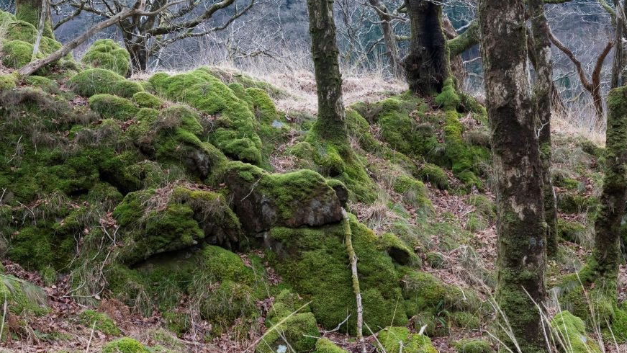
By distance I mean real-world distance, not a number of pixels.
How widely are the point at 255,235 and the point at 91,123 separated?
2.53 m

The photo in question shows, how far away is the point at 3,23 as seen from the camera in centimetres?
816

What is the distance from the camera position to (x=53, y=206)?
5.86m

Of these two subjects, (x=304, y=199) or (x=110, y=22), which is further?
(x=110, y=22)

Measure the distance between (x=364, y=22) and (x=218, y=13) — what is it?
29.7 ft

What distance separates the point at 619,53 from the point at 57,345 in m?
14.4

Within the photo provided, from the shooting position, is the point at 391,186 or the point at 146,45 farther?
the point at 146,45

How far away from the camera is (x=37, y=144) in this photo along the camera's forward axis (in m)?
6.34

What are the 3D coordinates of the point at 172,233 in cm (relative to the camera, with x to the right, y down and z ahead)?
(-152, 61, 568)

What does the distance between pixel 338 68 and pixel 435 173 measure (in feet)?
8.93

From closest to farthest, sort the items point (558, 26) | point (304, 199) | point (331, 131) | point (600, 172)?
1. point (304, 199)
2. point (331, 131)
3. point (600, 172)
4. point (558, 26)

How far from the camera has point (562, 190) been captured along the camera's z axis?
8970mm

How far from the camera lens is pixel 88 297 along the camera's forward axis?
17.0 ft

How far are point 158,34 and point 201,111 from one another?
707 cm

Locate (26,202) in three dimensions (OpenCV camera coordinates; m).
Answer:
(-3.16, 0.28, 5.88)

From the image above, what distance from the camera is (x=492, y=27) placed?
3817mm

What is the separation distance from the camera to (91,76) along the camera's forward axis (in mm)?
7295

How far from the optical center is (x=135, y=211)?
230 inches

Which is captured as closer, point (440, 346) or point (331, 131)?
point (440, 346)

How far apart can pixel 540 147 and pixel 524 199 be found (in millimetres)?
3912

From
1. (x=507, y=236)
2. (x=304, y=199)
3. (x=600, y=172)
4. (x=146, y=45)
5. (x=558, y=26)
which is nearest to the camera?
(x=507, y=236)

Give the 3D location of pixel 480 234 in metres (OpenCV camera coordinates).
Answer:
(2.51, 0.87, 7.76)

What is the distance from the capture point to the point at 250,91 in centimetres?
866
